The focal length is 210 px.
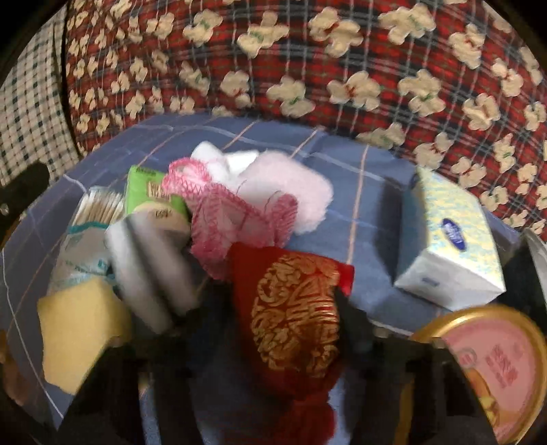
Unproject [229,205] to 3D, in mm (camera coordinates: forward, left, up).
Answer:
(114, 26, 17)

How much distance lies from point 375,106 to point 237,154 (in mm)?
220

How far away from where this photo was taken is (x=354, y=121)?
273 millimetres

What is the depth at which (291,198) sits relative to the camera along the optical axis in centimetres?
12.2

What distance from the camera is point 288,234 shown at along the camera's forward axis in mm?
123

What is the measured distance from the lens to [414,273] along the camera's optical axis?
0.124 meters

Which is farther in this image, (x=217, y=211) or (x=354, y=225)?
(x=354, y=225)

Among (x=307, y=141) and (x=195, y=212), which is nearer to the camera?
(x=195, y=212)

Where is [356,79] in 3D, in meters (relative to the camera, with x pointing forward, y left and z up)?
(0.217, -0.112, 0.218)

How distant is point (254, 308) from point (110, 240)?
81mm

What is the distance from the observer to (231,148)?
255mm

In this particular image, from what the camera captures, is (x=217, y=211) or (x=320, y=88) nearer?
(x=217, y=211)

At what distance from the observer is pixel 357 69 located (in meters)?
0.205

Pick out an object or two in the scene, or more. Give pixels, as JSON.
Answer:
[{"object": "pink mesh bag", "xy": [232, 219]}]

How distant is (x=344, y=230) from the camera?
0.176 m

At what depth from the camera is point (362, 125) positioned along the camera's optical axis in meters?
0.273

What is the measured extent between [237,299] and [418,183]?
184 millimetres

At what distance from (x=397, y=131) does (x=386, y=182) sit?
107mm
